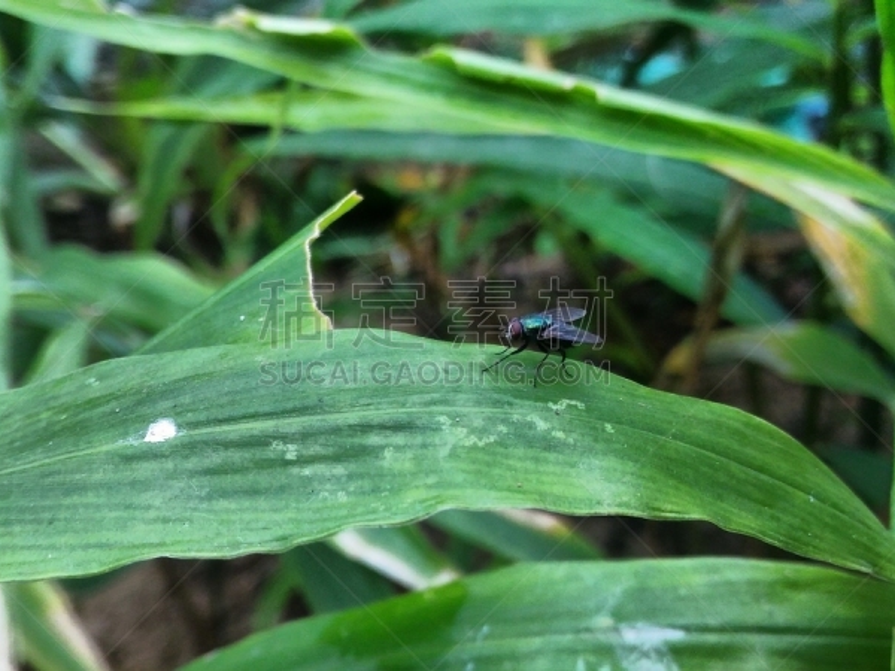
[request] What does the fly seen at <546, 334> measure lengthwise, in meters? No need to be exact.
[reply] About 0.01 meters.
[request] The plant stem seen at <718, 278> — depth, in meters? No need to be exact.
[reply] 0.09 meters.
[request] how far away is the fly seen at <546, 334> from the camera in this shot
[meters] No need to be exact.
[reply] About 0.07 meters.
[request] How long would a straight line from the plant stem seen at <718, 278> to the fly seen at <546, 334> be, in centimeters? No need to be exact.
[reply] Looks like 3 centimeters.
